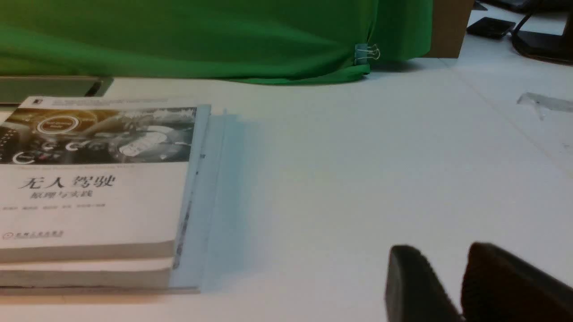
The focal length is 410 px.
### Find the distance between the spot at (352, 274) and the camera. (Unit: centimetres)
roughly 26.7 cm

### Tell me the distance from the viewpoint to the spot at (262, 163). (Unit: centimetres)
roughly 37.2 cm

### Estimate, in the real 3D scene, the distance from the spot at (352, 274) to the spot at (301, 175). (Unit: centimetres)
roughly 11.4 cm

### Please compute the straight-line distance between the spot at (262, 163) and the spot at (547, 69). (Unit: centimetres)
roughly 44.7 cm

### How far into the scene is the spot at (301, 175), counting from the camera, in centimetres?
roughly 35.6 cm

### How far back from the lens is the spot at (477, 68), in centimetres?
roughly 56.6 cm

